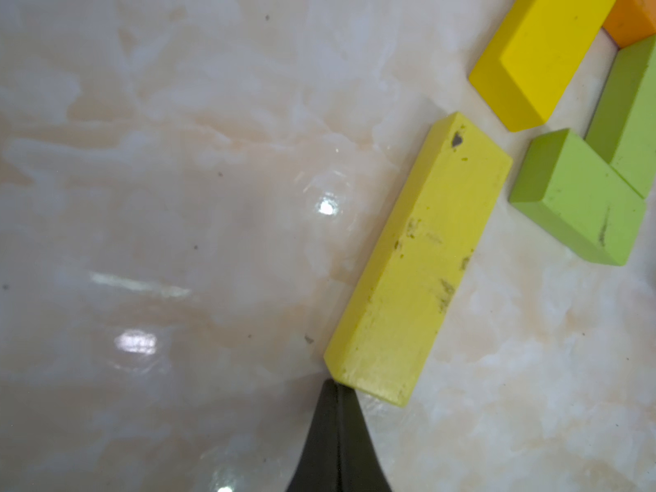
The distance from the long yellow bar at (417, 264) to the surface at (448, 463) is 9.1 cm.
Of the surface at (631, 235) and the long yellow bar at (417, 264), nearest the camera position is the long yellow bar at (417, 264).
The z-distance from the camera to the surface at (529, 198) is 10.3 cm.
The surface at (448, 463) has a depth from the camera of 11.7 cm.
